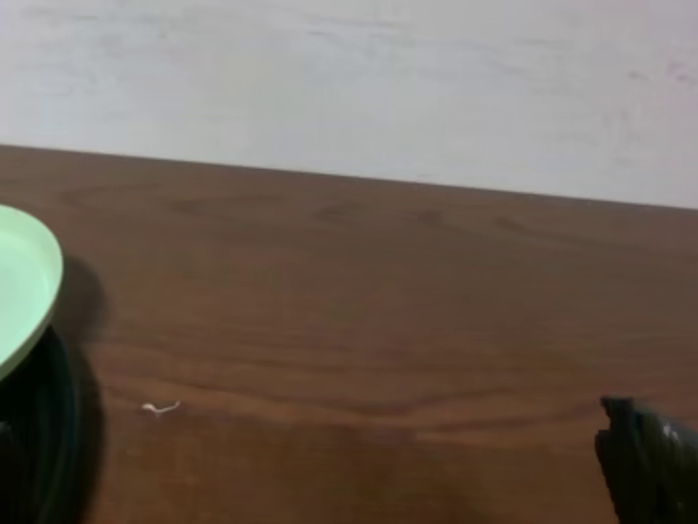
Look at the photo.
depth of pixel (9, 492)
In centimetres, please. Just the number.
8.8
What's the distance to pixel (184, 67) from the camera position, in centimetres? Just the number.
56.1
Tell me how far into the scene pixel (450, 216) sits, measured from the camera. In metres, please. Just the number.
0.560
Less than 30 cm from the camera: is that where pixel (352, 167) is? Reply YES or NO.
NO
